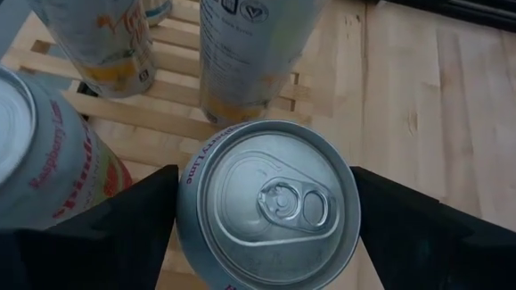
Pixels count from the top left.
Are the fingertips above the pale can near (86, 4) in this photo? No.
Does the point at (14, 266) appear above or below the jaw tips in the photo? The point at (14, 266) appears below the jaw tips in the photo.
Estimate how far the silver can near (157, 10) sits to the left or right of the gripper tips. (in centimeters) Probably 8 centimeters left.
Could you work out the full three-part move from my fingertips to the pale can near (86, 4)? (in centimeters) 8 centimeters left, 7 centimeters up and 5 centimeters forward to get there.
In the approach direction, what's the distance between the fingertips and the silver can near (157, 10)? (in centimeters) Estimated 16 centimeters.
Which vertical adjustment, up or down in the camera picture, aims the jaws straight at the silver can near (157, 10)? It has to go up to point at the silver can near (157, 10).
